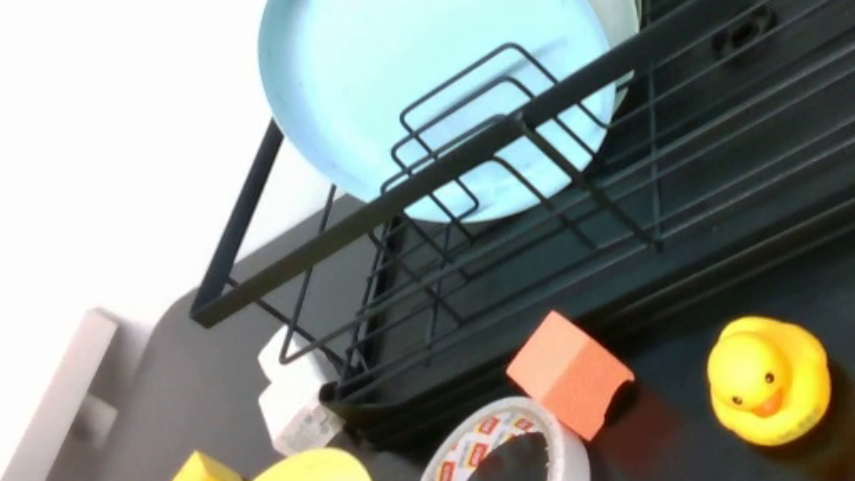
If a vertical line swept across the image from right to left, which would it hit last: the yellow rubber duck at (770, 385) or the orange cube at (561, 369)?

the orange cube

Between the tape roll at (509, 419) and the yellow rubber duck at (770, 385), which has the smaller pixel column number, counting from the image's left edge: the yellow rubber duck at (770, 385) or the tape roll at (509, 419)?

the tape roll

